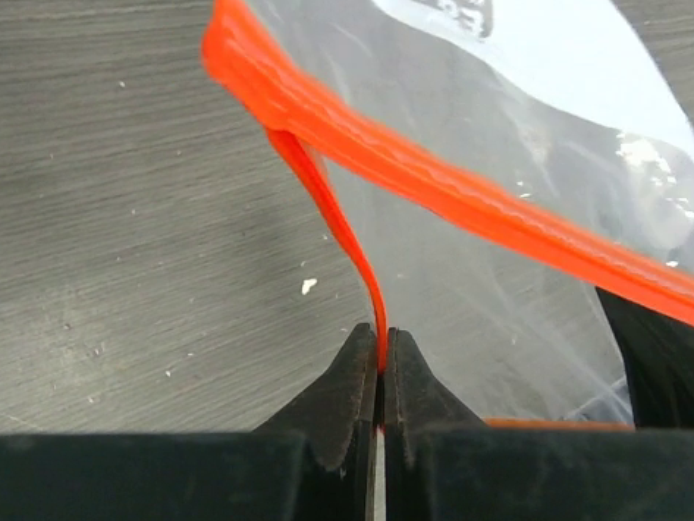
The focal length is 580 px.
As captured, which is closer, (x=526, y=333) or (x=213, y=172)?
(x=213, y=172)

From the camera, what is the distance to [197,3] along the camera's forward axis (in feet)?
0.835

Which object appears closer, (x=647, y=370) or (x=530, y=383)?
(x=647, y=370)

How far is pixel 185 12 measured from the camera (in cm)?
25.3

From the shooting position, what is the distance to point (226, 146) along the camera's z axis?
274mm

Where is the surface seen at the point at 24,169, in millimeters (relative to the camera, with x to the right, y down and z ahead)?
(-125, -35, 232)

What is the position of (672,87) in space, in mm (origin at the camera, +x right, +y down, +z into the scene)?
(281, -149, 476)

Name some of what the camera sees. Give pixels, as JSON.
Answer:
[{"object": "thin red-orange zipper", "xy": [476, 204]}, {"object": "clear crinkly bag", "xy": [561, 107]}]

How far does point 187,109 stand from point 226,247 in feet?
0.216

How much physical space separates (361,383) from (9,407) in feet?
0.671

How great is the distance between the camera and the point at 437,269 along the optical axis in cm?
35.9

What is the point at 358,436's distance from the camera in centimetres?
7.9

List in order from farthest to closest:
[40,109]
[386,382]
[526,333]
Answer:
[526,333]
[40,109]
[386,382]

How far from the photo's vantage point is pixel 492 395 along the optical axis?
0.412 meters

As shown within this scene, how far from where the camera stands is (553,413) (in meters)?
0.459

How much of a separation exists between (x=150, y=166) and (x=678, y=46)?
44.8cm

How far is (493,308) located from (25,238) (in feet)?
0.927

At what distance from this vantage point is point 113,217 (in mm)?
253
